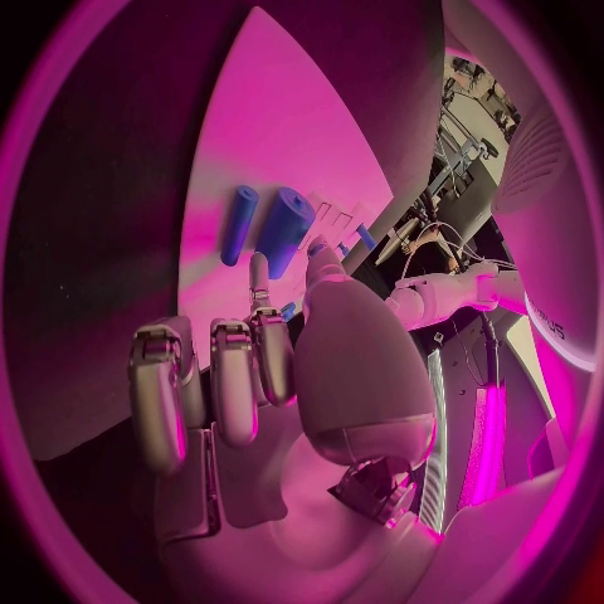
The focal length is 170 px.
distance camera the surface at (425, 341)
2690 mm
The surface at (301, 135) or the surface at (225, 277): which one is farther away from the camera?
the surface at (225, 277)
What is the distance between the camera and the surface at (206, 302)?
161 mm
The surface at (167, 220) from the surface at (279, 178), distance?
79 mm
Identify whichever of the surface at (167, 220) and the surface at (279, 178) lies farther from the camera.
the surface at (279, 178)
Please estimate how far the surface at (225, 277) lies from the surface at (307, 206).
92 mm
What distance is there between the surface at (301, 135) and the surface at (425, 341)?
3661 mm
